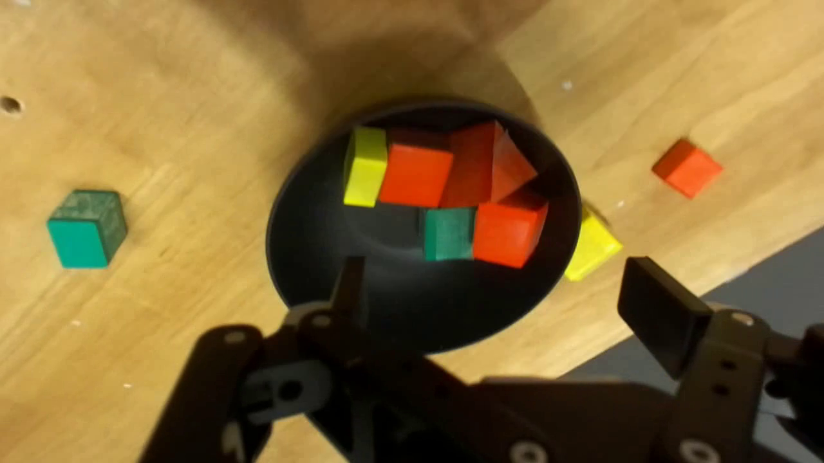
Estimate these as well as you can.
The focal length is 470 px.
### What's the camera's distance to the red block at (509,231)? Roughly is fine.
27 centimeters

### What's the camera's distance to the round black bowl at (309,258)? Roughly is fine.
29 centimeters

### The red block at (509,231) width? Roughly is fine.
4 centimeters

